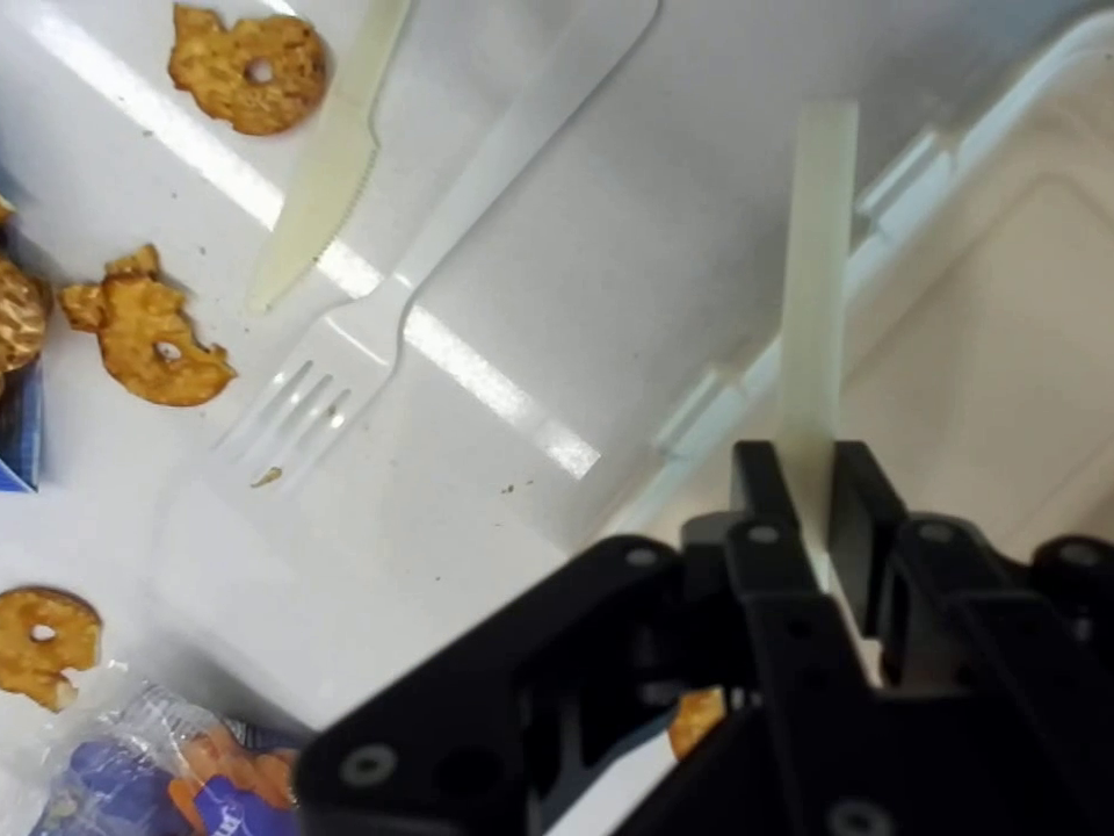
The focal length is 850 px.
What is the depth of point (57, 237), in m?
0.243
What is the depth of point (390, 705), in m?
0.091
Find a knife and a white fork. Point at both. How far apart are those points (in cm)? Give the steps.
Knife: pixel (322, 192), depth ≈ 24.3 cm
White fork: pixel (449, 221), depth ≈ 24.8 cm
Offset across the image ≈ 3.6 cm
Depth offset = 24.8 - 24.3 = 0.5 cm
Total distance = √(offset across the image² + depth offset²) = √(3.6² + 0.5²) = 3.6 cm
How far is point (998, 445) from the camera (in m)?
0.272
